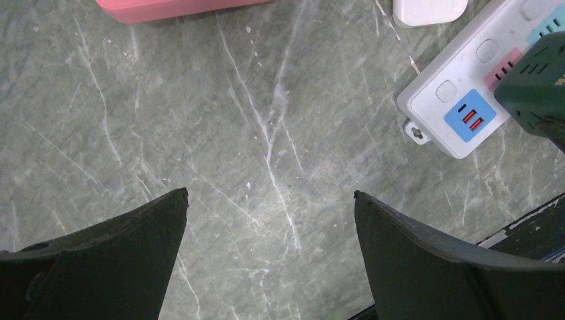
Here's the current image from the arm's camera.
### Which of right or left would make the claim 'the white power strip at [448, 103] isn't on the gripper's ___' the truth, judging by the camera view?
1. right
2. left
2.

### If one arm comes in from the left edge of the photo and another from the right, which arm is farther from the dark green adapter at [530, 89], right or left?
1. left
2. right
1.

